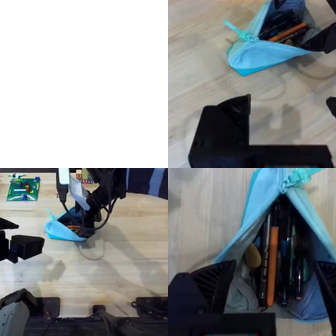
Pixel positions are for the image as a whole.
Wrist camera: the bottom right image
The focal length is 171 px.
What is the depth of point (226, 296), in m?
0.17
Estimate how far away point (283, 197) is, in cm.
22.8
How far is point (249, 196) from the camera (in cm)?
25.1
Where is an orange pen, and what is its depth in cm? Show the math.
Location: (272, 263)
Endpoints: (269, 306), (274, 227)
Size in the image = sqrt((274 - 269)^2 + (306 - 227)^2) = 79 px
True size ≈ 11.1 cm
Distance from the camera = focal length * true size / size in the image = 171 * 11.1 / 79 = 24.0 cm
